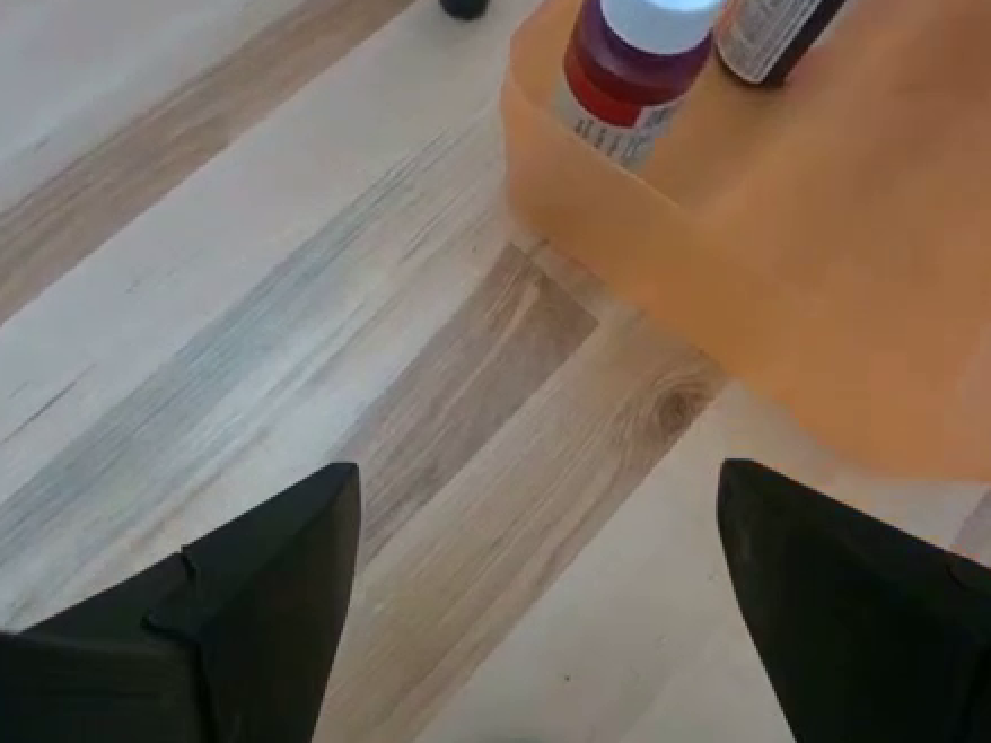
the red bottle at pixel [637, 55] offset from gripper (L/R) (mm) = 27 to the right
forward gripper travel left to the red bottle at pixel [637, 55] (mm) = 93
